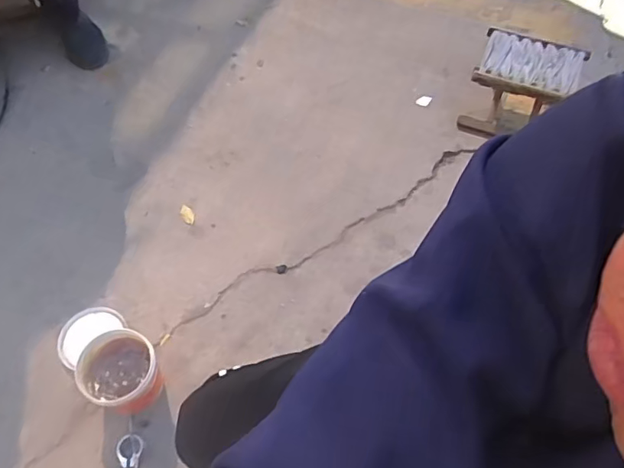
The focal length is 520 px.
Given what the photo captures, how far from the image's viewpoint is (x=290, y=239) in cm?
110.6

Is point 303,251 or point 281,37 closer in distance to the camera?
point 303,251

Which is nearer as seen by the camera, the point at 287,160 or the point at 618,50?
the point at 287,160

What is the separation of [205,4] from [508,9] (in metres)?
0.897

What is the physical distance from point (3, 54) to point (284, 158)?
0.780 m

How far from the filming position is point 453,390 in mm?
222

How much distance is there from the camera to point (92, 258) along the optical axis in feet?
3.470

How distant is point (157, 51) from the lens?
1375mm

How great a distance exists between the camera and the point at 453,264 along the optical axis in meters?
0.227

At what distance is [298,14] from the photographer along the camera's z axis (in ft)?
4.830

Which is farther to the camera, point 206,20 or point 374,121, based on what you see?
point 206,20

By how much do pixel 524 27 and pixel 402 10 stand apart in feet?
1.243

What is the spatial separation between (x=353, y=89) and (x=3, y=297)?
927 mm

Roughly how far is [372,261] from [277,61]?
0.620 metres

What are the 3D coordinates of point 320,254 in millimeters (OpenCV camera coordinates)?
(18, 43, 1085)

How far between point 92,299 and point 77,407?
8.13 inches

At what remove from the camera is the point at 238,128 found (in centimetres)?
126.7

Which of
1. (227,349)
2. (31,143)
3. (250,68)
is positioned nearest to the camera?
(227,349)

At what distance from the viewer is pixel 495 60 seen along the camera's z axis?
1216mm

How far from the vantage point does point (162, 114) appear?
1305 mm

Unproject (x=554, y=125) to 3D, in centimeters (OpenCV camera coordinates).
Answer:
(11.6, -5.2, 24.7)

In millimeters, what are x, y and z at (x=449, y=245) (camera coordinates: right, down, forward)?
(62, 5, 232)

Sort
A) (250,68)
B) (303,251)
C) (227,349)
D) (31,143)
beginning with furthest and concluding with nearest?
(250,68) > (31,143) > (303,251) > (227,349)
